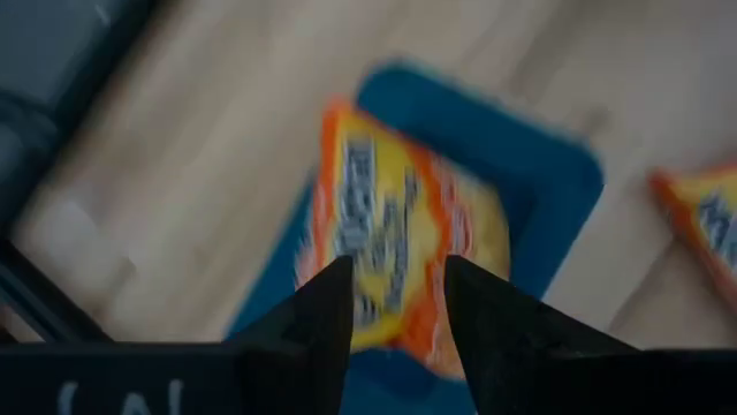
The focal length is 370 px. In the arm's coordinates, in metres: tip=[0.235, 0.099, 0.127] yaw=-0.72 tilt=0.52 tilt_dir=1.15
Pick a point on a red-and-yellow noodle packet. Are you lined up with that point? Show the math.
Red-and-yellow noodle packet: pixel (403, 212)
Spot straight below the gripper: (422, 271)
Gap right in the image ≈ -0.003 m
Gap up in the image ≈ 0.024 m
Image right, in the arm's axes = (cos(yaw), sin(yaw)) = (cos(-0.72), sin(-0.72)) = (0.752, -0.659)
Image up, in the arm's axes = (-sin(yaw), cos(yaw)) = (0.659, 0.752)
Move = gap right * image right + gap up * image up = -0.003 * (0.752, -0.659) + 0.024 * (0.659, 0.752) = (0.014, 0.020) m
Goal = tip + move = (0.235, 0.099) + (0.014, 0.020) = (0.249, 0.119) m
Distance to move = sqrt(0.014^2 + 0.020^2) = 0.024 m
Lined up (within 0.02 m)? 0.024 >= 0.02, so no
